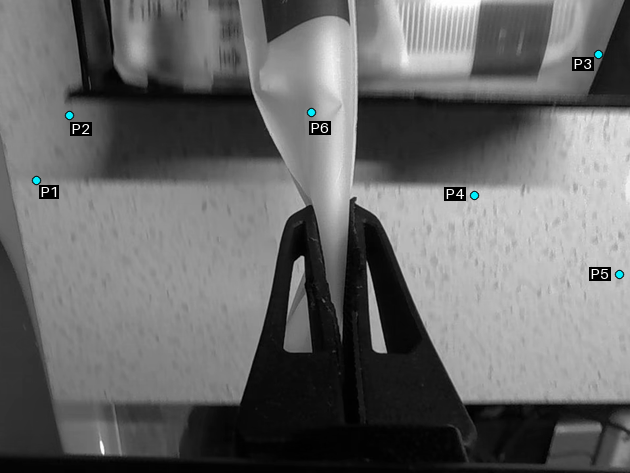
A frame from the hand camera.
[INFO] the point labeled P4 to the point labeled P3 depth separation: 5 cm
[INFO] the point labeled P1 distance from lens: 20 cm
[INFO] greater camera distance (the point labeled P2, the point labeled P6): The point labeled P2
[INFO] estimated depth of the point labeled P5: 25 cm
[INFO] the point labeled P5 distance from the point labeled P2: 30 cm
